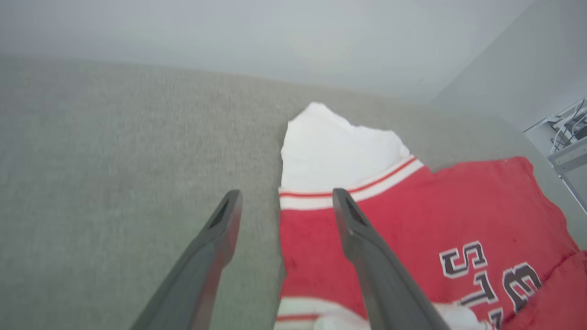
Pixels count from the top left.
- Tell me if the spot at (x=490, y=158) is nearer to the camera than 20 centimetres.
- Nope
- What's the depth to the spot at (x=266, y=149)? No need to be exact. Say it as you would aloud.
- Twenty-three centimetres
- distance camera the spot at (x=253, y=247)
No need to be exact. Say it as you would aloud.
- Eighteen centimetres
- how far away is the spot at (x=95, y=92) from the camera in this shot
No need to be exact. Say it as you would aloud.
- Twenty-two centimetres
